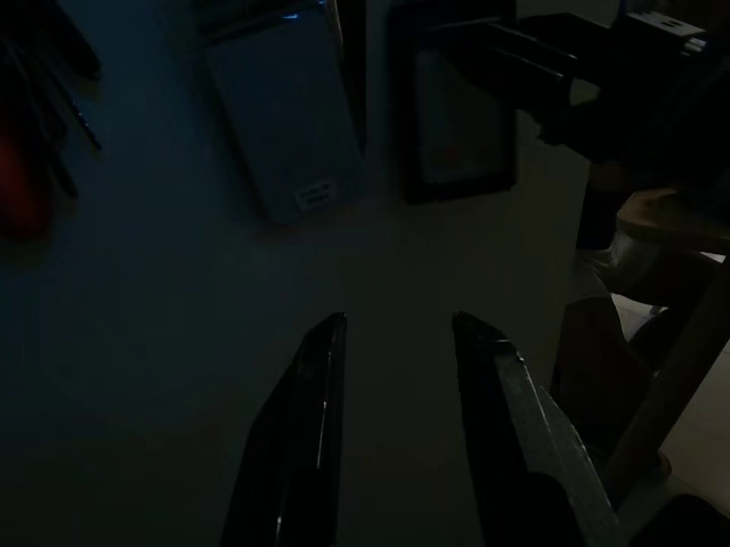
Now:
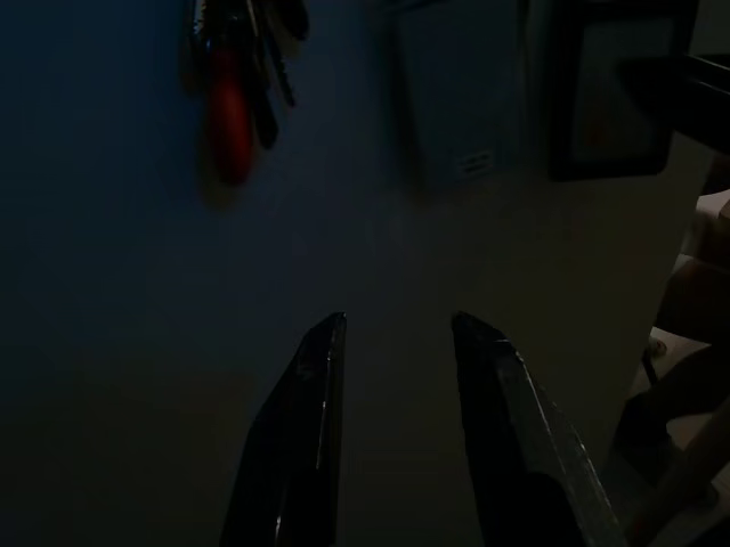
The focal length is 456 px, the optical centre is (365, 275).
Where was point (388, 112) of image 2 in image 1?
[216, 147]
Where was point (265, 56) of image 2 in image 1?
[52, 101]
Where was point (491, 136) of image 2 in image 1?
[328, 164]
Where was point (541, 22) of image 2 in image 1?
[375, 45]
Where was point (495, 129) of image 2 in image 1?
[332, 157]
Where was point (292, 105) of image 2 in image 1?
[99, 149]
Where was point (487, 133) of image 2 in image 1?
[324, 162]
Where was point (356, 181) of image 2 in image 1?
[192, 221]
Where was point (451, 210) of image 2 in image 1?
[309, 240]
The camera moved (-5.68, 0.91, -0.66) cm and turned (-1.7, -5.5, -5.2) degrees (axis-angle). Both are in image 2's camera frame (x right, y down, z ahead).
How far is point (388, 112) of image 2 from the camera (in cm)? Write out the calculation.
Same point in image 1: (216, 147)
Lens distortion: small
With the camera's turn undone = (216, 147) rotated by (1.7, 5.5, 5.2) degrees = (274, 125)
Disparity in x = 274 - 388 = -114 px
Pixels from centre = 274 - 365 = -91 px
Depth = (focal length × move right - pixels from centre × move ahead) / disparity = (456 × (-5.68) - (-91) × (-0.66)) / (-114) = (-2590.08 - 60.06) / (-114) = -2650.14 / (-114) = 23.2 cm
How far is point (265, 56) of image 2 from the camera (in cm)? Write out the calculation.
Same point in image 1: (52, 101)
Lens distortion: small
With the camera's turn undone = (52, 101) rotated by (1.7, 5.5, 5.2) degrees = (126, 71)
Disparity in x = 126 - 265 = -139 px
Pixels from centre = 126 - 365 = -239 px
Depth = (focal length × move right - pixels from centre × move ahead) / disparity = (456 × (-5.68) - (-239) × (-0.66)) / (-139) = (-2590.08 - 157.74) / (-139) = -2747.82 / (-139) = 19.8 cm
